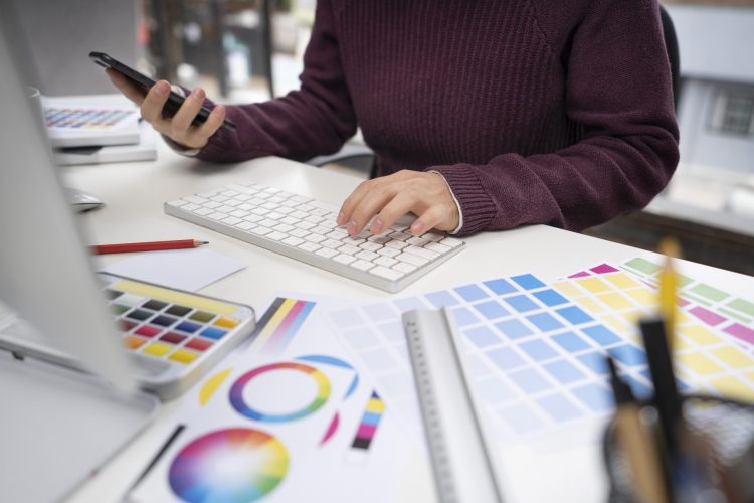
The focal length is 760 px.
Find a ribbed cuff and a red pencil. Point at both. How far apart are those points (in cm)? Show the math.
Ribbed cuff: pixel (468, 197), depth ≈ 68.3 cm
Red pencil: pixel (146, 246), depth ≈ 67.6 cm
Offset in the image plane ≈ 29.3 cm
Depth offset = 68.3 - 67.6 = 0.7 cm
Distance = √(offset in the image plane² + depth offset²) = √(29.3² + 0.7²) = 29.3 cm
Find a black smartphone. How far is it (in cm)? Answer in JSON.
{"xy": [148, 84], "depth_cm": 78.5}
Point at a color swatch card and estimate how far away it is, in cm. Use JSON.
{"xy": [499, 352], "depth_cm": 53.0}
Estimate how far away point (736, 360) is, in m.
0.528
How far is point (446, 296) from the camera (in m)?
0.598
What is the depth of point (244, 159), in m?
0.912
